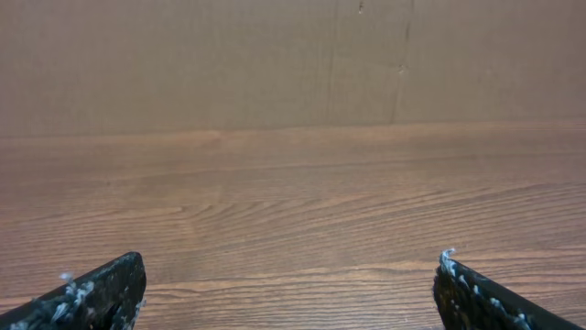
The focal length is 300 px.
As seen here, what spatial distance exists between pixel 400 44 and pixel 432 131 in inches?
7.42

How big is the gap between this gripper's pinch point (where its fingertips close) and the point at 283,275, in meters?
0.218

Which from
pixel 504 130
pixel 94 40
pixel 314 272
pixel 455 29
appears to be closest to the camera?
pixel 314 272

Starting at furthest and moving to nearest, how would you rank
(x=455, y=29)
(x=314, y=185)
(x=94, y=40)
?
(x=455, y=29), (x=94, y=40), (x=314, y=185)

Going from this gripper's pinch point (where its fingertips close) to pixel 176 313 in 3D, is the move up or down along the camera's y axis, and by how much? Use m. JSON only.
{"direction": "down", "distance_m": 0.097}

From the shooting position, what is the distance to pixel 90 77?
53.7 centimetres

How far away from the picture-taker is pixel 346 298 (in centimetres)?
27.7

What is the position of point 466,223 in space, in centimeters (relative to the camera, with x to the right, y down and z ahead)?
(21.6, 7.2, 36.9)

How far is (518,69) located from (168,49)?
0.716 metres

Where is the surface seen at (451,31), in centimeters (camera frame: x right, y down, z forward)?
(31.0, -26.2, 57.7)

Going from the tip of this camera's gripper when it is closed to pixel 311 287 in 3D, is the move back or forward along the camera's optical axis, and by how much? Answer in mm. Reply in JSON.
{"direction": "forward", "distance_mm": 192}

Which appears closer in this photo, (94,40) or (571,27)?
(94,40)

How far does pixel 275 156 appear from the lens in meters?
0.516

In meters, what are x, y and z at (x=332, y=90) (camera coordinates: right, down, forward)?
(0.079, -0.153, 0.606)

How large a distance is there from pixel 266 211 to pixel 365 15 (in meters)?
0.407

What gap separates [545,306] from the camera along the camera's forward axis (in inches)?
10.69

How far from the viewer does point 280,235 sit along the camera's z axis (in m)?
0.348

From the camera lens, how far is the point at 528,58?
24.50 inches

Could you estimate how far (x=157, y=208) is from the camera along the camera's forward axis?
389 mm

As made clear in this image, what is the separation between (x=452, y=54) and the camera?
23.61 inches

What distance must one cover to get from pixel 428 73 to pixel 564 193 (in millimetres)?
319

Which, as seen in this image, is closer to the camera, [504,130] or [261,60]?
[261,60]

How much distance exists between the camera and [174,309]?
26.5 cm

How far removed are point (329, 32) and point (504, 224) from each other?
1.373 ft

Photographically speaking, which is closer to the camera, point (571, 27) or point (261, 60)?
point (261, 60)

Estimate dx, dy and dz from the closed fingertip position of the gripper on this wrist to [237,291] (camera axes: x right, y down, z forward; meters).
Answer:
(-0.053, 0.086, 0.187)

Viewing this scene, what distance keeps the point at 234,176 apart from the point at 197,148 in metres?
0.125
